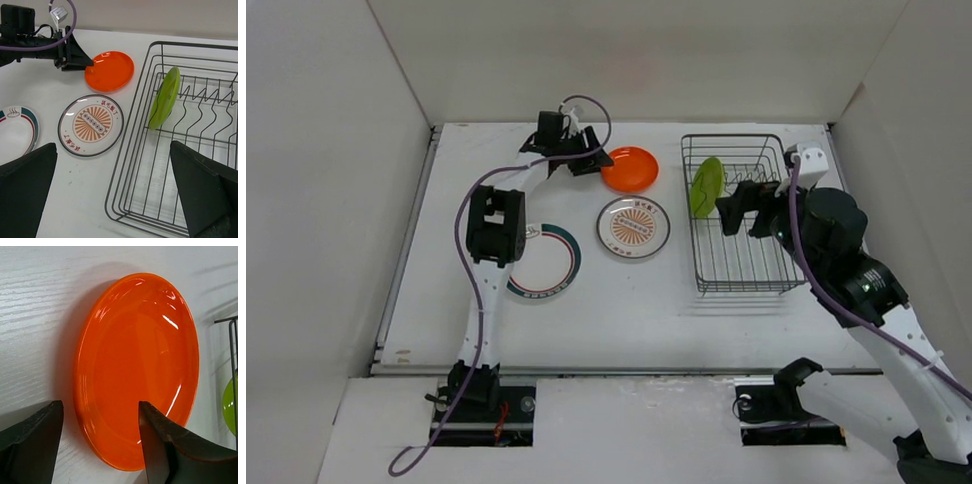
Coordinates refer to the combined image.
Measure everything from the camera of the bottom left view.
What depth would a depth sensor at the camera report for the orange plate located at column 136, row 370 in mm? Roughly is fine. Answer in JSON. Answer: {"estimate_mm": 196}
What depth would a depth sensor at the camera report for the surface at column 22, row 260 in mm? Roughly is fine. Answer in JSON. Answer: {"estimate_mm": 129}
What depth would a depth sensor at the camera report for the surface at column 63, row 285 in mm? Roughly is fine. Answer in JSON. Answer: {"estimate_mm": 148}
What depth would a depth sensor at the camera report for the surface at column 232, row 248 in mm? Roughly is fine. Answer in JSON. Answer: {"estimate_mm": 330}
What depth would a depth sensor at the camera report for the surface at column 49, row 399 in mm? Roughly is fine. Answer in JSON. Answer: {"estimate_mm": 144}
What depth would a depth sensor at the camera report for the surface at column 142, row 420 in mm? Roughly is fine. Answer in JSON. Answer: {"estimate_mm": 126}
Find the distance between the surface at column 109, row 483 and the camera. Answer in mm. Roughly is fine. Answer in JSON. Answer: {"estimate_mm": 187}
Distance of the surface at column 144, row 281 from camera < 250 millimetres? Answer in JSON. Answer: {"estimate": true}
